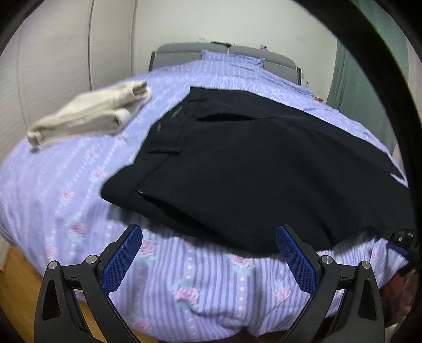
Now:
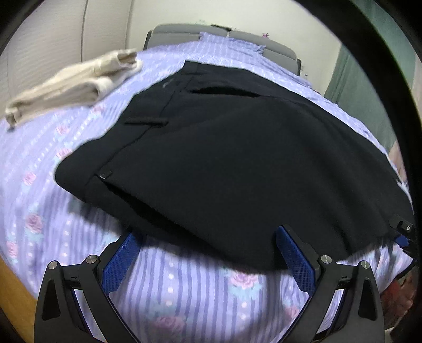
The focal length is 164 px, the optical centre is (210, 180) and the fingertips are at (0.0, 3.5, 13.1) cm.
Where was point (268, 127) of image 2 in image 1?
[264, 147]
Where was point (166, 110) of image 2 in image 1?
[180, 139]
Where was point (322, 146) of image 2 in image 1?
[309, 157]
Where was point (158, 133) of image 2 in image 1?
[176, 159]
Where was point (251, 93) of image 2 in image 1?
[250, 117]
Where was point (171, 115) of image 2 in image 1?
[184, 143]
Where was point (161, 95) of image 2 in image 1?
[174, 125]
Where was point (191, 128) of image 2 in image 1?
[203, 154]
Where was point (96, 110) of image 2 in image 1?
[120, 138]
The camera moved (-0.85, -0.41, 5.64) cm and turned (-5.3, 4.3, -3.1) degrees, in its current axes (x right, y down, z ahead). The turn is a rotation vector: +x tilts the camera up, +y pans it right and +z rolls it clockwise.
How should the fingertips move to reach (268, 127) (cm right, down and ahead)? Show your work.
Match in image 1: (264, 147)
Lens distortion: too large to triangulate
Depth by eye ≈ 16.9 cm
Right of the camera ≈ 6.6 cm
Down from the camera ≈ -5.9 cm
From the fingertips = (right, down, depth) − fingertips = (6.6, -5.9, 16.9) − (0.0, 3.5, 13.1) = (6.6, -9.4, 3.8) cm
Between the fingers? no
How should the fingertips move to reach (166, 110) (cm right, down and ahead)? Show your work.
Match in image 1: (180, 139)
Lens distortion: too large to triangulate
Depth by eye ≈ 18.2 cm
Right of the camera ≈ -5.3 cm
Down from the camera ≈ -8.5 cm
From the fingertips = (right, down, depth) − fingertips = (-5.3, -8.5, 18.2) − (0.0, 3.5, 13.1) = (-5.3, -12.0, 5.1) cm
Between the fingers? no
